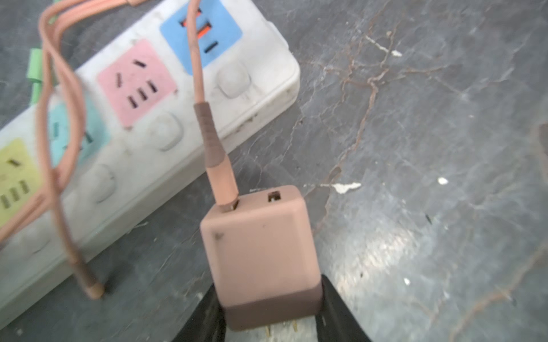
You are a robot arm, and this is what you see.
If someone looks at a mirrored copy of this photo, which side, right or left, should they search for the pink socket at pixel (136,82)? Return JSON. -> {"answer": "right"}
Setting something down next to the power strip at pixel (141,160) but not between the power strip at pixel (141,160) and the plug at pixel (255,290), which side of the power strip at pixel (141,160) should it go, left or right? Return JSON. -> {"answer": "left"}
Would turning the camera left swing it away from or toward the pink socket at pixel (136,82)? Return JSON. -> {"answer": "toward"}
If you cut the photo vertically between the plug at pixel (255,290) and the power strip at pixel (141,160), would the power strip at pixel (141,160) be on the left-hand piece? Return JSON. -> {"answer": "yes"}
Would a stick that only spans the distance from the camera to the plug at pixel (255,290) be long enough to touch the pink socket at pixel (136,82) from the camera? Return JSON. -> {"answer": "no"}
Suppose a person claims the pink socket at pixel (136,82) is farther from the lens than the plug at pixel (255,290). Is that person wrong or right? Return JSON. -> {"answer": "right"}
